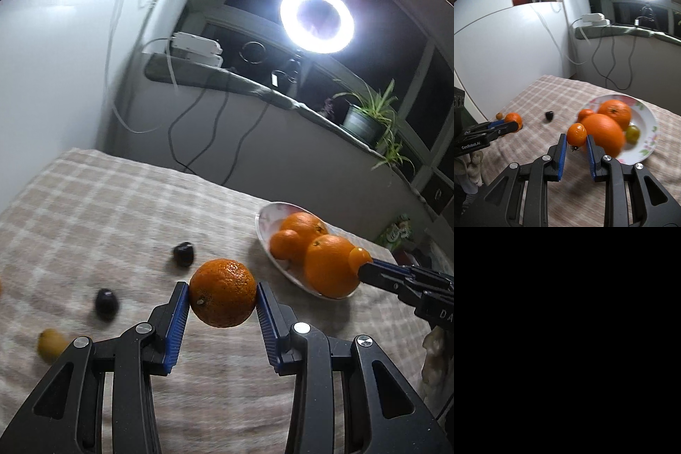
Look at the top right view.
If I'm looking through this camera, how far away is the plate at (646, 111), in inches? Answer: 7.7
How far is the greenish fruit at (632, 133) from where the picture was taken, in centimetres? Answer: 17.2
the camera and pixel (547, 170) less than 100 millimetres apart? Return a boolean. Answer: true
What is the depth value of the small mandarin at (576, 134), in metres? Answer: 0.116
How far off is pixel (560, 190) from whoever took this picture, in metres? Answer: 0.157
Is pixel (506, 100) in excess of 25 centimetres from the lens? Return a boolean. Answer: true
